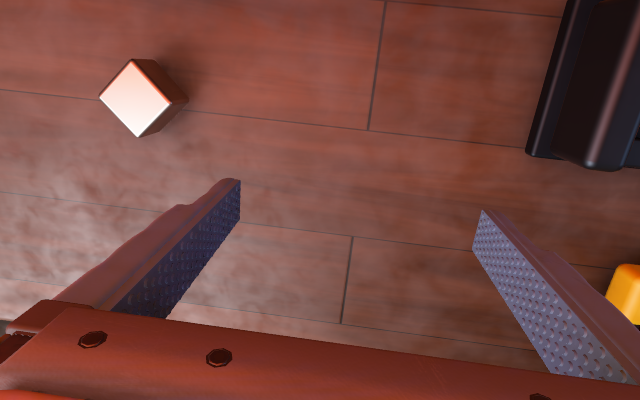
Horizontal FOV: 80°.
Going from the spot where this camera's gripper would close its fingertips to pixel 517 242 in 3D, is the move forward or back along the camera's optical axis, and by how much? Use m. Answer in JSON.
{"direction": "back", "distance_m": 0.045}

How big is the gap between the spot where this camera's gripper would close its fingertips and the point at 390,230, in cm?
19.0

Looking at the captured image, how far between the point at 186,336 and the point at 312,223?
0.32m

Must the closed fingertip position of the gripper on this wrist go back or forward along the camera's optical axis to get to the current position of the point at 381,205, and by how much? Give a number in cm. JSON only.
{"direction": "forward", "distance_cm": 17.3}

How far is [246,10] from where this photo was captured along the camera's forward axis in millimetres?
333

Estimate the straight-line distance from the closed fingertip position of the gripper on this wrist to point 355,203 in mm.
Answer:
176

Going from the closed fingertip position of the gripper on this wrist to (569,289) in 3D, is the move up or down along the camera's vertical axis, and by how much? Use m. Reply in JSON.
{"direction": "down", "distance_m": 0.022}

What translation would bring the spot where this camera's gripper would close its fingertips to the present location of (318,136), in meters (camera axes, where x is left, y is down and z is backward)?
(0.021, -0.069, -0.156)

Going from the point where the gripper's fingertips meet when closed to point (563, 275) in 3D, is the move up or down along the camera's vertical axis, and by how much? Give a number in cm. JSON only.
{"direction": "down", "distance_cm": 1.9}

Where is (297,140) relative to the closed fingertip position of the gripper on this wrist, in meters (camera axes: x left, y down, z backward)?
(0.042, -0.065, -0.159)

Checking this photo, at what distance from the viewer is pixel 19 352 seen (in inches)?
2.61

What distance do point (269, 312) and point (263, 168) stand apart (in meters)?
0.17

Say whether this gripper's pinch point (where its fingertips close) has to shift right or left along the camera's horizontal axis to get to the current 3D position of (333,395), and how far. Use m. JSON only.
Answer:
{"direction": "left", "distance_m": 0.018}

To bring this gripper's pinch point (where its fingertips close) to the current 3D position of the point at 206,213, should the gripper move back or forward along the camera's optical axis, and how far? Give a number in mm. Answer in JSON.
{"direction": "back", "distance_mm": 49}

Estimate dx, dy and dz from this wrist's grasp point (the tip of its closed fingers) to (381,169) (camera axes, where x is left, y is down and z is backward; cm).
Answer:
(-4.0, -3.7, -16.1)

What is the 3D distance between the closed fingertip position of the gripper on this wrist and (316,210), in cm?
18.3

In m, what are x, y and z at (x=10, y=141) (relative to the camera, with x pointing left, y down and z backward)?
(0.320, -0.061, -0.393)

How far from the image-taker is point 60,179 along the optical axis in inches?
15.82

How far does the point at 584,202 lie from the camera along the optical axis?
1.187ft

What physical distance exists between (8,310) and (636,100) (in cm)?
66.5
